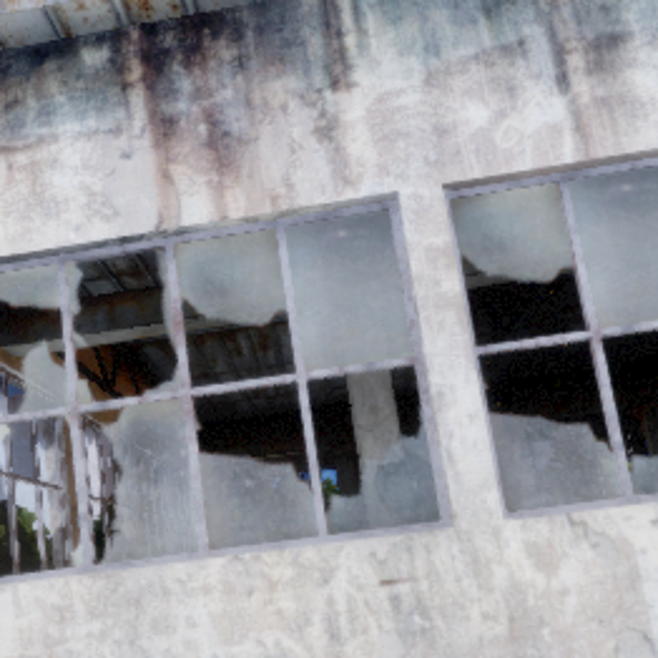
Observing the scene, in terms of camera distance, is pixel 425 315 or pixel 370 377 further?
pixel 370 377

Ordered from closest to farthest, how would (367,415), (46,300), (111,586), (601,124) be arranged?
1. (111,586)
2. (601,124)
3. (367,415)
4. (46,300)

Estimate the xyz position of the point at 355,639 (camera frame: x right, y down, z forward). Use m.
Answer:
(0.17, 2.24, 5.62)

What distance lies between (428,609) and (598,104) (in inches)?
162

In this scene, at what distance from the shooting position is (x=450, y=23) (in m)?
7.00

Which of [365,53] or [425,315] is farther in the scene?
[365,53]

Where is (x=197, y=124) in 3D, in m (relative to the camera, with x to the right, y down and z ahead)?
(-1.13, -1.66, 6.76)

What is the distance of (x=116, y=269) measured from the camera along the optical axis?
12.3 m

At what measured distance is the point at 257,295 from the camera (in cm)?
941

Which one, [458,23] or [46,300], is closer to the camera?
[458,23]

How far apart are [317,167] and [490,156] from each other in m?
1.35

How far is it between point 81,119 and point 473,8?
10.9ft

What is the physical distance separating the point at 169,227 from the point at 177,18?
1865mm

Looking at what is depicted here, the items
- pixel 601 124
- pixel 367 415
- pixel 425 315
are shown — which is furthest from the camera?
pixel 367 415

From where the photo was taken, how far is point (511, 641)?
5630 mm

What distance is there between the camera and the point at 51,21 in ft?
22.2

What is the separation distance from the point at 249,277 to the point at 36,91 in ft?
11.0

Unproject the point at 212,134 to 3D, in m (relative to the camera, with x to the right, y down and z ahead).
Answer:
(-1.00, -1.57, 6.74)

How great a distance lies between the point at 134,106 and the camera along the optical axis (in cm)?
681

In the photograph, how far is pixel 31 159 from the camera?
6.69m

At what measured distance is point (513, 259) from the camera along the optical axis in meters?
9.52

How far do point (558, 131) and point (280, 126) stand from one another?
217 centimetres

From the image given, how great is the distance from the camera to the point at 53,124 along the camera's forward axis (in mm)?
6776
